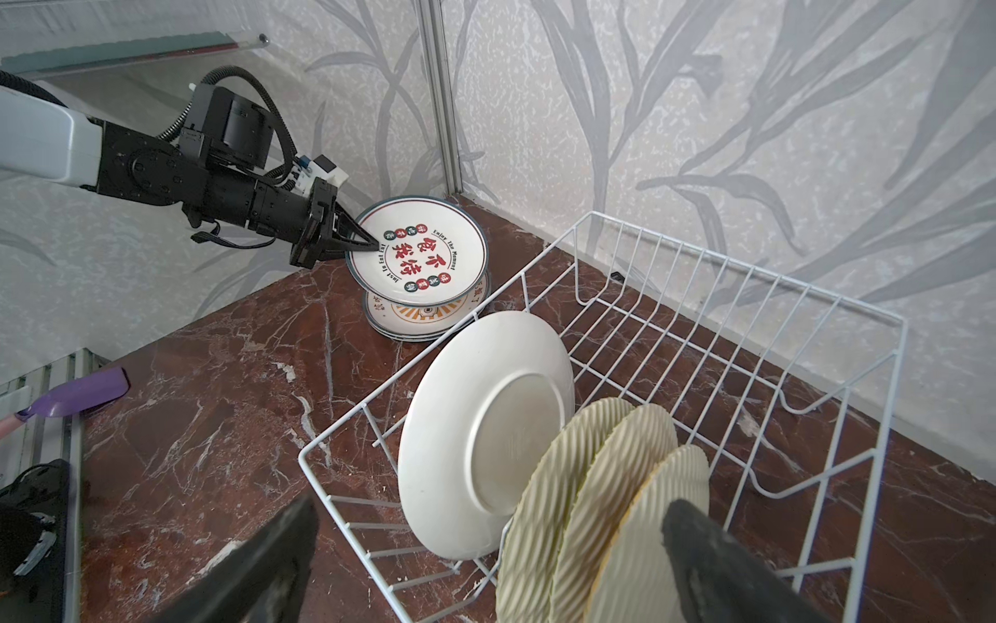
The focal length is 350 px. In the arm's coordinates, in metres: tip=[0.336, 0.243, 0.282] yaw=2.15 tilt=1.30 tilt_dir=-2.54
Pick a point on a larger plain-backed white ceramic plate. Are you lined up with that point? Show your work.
Larger plain-backed white ceramic plate: pixel (485, 431)
Going straight down, the gripper lands: below the picture
Offset right in the picture ≈ -0.013 m
Offset up in the picture ≈ 0.103 m
Picture right, in the arm's axes = (cos(yaw), sin(yaw)) = (cos(2.15), sin(2.15)) = (-0.547, 0.837)
Picture up, in the arm's axes = (-sin(yaw), cos(yaw)) = (-0.837, -0.547)
Move = offset right * picture right + offset up * picture up = -0.013 * (-0.547, 0.837) + 0.103 * (-0.837, -0.547) = (-0.079, -0.067) m
Target = tip + move = (0.336, 0.243) + (-0.079, -0.067) = (0.257, 0.176) m
Length of the move = sqrt((-0.079)^2 + (-0.067)^2) = 0.104 m
Lined up (within 0.02 m)? 0.104 >= 0.02, so no
